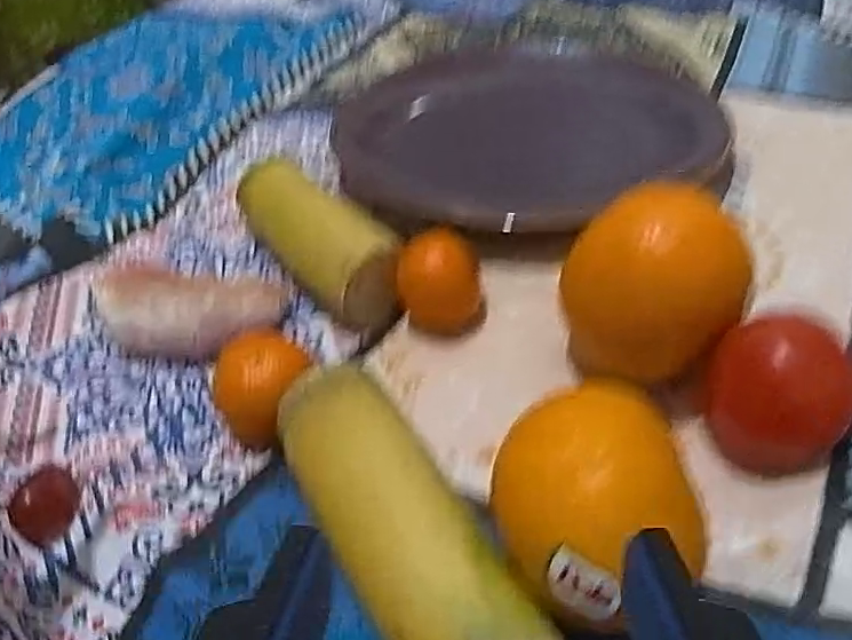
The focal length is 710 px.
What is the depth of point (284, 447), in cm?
20.8
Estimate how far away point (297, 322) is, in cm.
27.0
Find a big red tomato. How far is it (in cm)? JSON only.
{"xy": [780, 396], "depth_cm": 19.1}
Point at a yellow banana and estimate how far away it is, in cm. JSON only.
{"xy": [420, 534], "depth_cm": 17.0}
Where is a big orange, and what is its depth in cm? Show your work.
Pixel: (654, 282)
Endpoints: (587, 223), (712, 348)
Size in pixels = sqrt((712 - 587)^2 + (348 - 223)^2) = 177 px
True size: about 5.5 cm
Distance = focal length * true size / size in pixels = 710 * 5.5 / 177 = 22.1 cm
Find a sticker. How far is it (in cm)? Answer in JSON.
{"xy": [584, 584], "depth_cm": 15.1}
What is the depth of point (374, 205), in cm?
31.2
